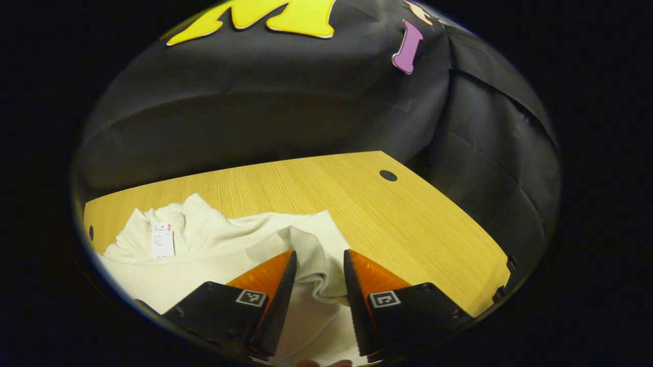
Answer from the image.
Q: how much deeper in the frame is the point at (350, 111) than the point at (252, 289)
(in centimetres) Digits only.
A: 36.5
Q: How far apart, point to point, are the point at (363, 113) and the point at (350, 111) in centimetres? Digits only.
A: 5.5
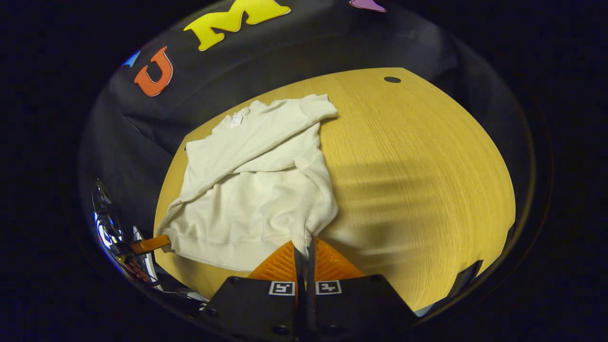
Q: How far apart, point to point, are the point at (240, 80) and the point at (245, 200) in centimetres? Digits only.
A: 53.0
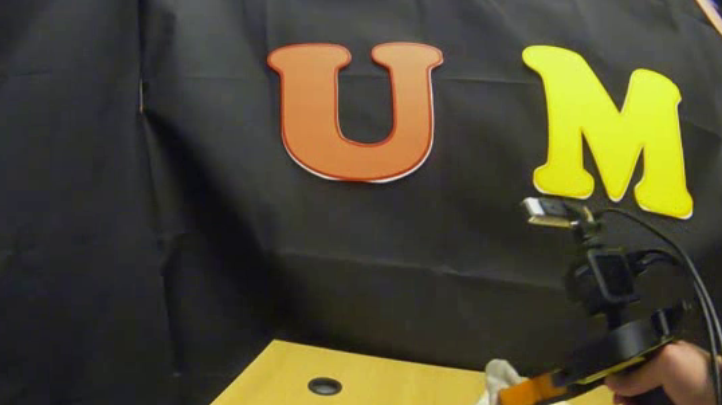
Q: How far apart, point to point, are the point at (38, 212) and the point at (73, 7) in centimetres? Digits only.
A: 45.6
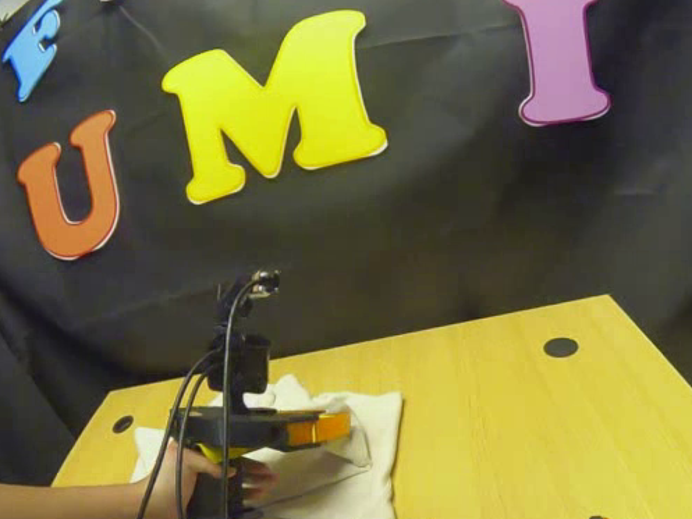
Q: How far apart, point to point, are the point at (666, 412) and the point at (319, 182) in centimetres? Digits only.
A: 63.6
